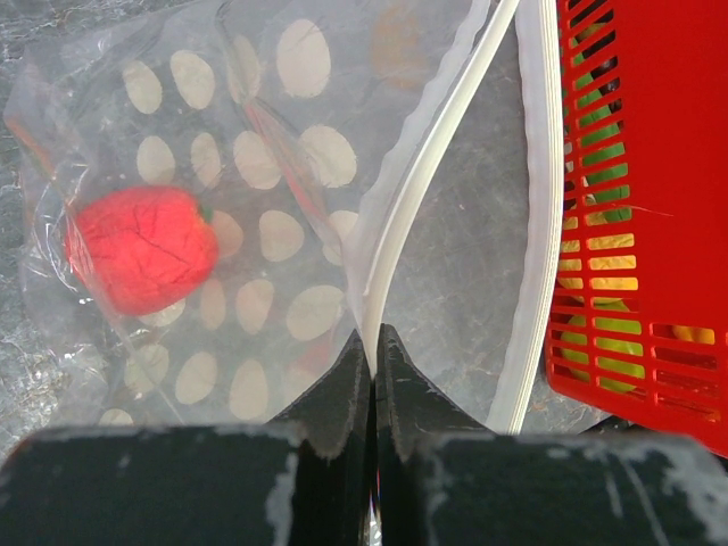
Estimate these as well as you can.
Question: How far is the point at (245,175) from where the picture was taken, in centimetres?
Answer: Approx. 28.9 cm.

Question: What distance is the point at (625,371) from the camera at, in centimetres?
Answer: Approx. 33.5 cm.

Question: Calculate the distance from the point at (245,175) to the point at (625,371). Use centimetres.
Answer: Approx. 28.4 cm.

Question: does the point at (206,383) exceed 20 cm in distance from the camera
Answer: Yes.

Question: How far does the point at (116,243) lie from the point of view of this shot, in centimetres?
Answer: Approx. 26.7 cm.

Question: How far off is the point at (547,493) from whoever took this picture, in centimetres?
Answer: Approx. 3.1 cm.

